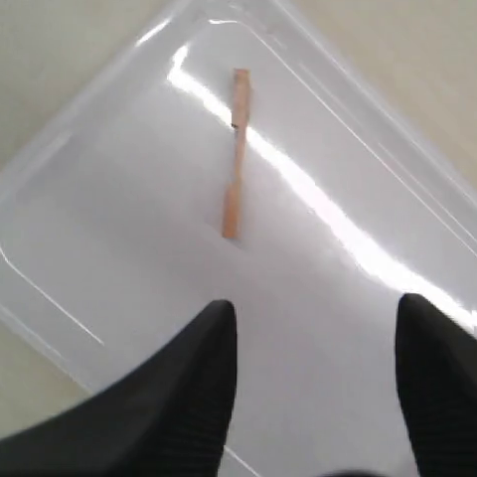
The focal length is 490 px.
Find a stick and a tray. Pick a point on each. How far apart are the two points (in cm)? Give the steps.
Stick: at (237, 153), depth ≈ 23.4 cm
Tray: at (111, 299), depth ≈ 23.1 cm
Difference across the image ≈ 9.0 cm
Depth difference = 23.4 − 23.1 = 0.3 cm
Total distance = √(difference across the image² + depth difference²) = √(9.0² + 0.3²) = 9.0 cm
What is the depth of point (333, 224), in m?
0.241
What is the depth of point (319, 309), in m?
0.243
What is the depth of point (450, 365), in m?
0.083
